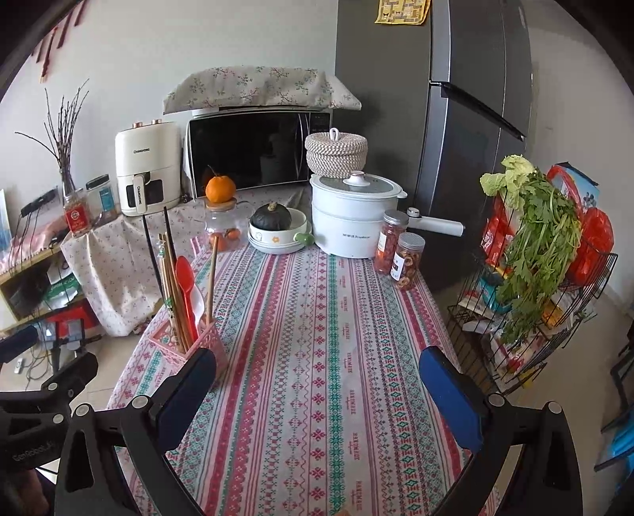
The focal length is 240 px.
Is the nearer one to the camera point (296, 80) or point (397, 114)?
point (296, 80)

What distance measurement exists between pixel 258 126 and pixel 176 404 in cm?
73.4

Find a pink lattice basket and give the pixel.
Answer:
[186,349]

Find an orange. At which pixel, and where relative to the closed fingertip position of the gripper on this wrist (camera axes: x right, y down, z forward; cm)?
(220, 189), offset (-24.7, -26.2, 42.1)

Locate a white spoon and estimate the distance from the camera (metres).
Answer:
(198, 304), 0.300 metres

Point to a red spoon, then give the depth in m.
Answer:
(184, 274), 0.276 m

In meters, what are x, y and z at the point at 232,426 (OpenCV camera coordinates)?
(-0.118, 0.200, 0.276)

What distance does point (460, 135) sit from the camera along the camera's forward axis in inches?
21.81

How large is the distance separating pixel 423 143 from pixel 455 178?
0.15 meters

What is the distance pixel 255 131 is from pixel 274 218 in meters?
0.29

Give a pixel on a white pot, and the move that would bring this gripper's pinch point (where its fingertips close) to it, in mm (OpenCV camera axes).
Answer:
(353, 214), offset (76, -180, 399)

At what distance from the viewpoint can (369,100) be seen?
27.93 inches

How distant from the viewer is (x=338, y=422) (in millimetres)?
291

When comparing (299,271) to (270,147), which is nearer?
(299,271)

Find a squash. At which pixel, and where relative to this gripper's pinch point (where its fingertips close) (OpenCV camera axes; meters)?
(271, 217), offset (-0.117, -0.189, 0.454)

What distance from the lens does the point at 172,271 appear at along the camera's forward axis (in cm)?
27.9

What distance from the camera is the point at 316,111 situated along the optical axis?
0.64 metres

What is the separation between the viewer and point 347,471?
0.23 meters

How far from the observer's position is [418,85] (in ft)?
1.69

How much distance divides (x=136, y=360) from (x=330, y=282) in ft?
1.42

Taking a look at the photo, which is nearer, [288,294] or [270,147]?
[288,294]

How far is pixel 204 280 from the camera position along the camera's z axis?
52.4cm

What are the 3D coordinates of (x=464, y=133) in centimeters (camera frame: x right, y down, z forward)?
(45.4, -45.1, 55.7)
